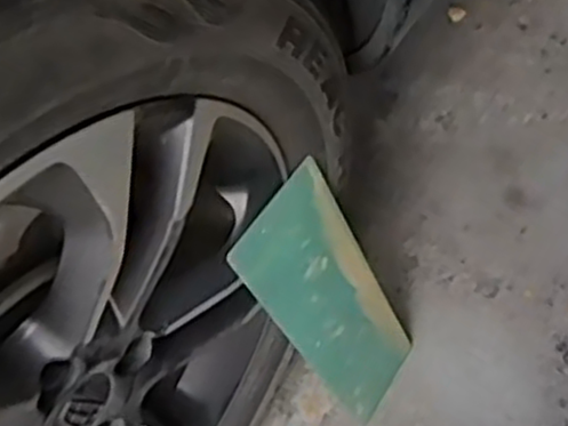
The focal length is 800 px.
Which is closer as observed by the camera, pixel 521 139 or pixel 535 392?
pixel 535 392

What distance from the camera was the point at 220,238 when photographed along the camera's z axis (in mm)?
607

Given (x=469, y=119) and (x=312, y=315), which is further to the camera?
(x=469, y=119)

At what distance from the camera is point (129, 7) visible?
0.35m

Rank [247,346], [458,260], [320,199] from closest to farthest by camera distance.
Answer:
[320,199] → [247,346] → [458,260]

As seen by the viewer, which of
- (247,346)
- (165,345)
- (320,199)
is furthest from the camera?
(247,346)

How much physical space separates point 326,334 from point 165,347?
6.70 inches

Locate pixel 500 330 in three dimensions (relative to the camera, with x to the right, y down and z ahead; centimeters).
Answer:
(22.9, 12.5, 82.6)

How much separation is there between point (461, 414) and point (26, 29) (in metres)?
0.62

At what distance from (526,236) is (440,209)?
102 millimetres

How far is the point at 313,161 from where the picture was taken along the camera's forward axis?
1.993ft

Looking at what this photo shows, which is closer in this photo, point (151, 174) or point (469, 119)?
point (151, 174)

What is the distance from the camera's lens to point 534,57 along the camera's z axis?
0.98 metres

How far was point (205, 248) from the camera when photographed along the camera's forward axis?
59.9 cm

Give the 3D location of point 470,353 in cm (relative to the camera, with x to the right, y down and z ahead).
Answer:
(19.6, 14.8, 82.0)

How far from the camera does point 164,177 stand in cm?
47.2

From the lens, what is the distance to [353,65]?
2.255ft

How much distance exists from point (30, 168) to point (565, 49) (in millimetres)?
790

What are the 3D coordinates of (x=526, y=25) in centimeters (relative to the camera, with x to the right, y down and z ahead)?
(31.3, -24.2, 100.8)

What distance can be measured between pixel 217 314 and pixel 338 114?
0.17 metres

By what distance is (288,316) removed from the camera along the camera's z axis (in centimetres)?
64.3

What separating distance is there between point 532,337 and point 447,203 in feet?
0.60

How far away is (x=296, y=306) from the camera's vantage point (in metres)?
0.65
